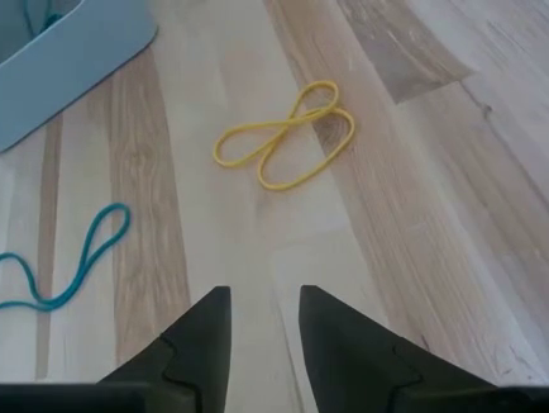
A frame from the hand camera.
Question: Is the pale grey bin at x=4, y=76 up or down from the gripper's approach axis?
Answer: up

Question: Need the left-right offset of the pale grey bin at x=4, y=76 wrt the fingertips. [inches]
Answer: 6.7 inches to the left

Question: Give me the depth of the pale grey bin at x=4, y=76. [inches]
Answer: 11.3 inches

